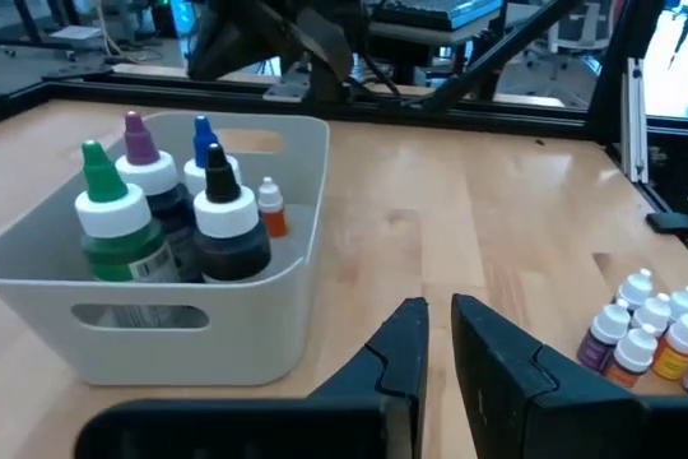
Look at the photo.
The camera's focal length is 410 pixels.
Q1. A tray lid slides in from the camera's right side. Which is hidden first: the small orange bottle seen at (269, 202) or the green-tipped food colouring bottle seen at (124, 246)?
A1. The small orange bottle.

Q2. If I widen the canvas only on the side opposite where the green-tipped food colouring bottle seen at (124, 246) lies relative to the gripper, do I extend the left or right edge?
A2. Right.

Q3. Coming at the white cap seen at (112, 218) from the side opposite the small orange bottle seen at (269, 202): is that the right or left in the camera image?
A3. Left.

